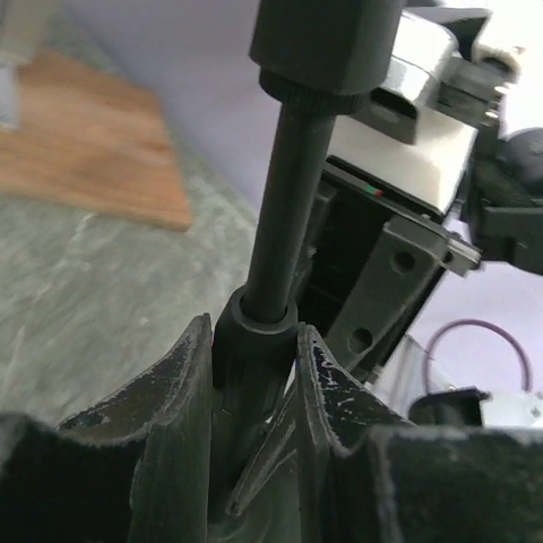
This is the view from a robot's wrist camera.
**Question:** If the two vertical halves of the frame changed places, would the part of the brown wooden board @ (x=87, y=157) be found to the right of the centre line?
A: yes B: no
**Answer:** A

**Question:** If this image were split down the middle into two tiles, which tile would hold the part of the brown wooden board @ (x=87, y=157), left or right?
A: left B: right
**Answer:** A

